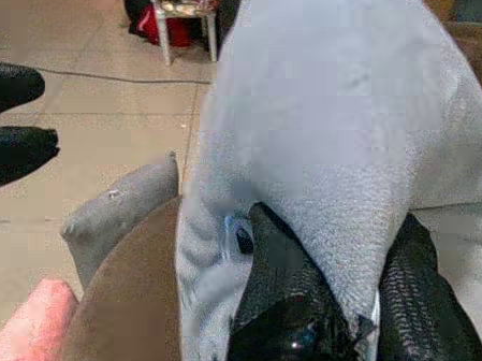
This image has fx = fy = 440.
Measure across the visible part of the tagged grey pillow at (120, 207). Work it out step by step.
Real size ≈ 25.9 cm
Opposite edges: (73, 256), (174, 154)
Size in the image = √((174 - 73)² + (256 - 154)²) = 144 px
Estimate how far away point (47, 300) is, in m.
0.65
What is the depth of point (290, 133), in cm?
8.2
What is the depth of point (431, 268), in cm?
6.5
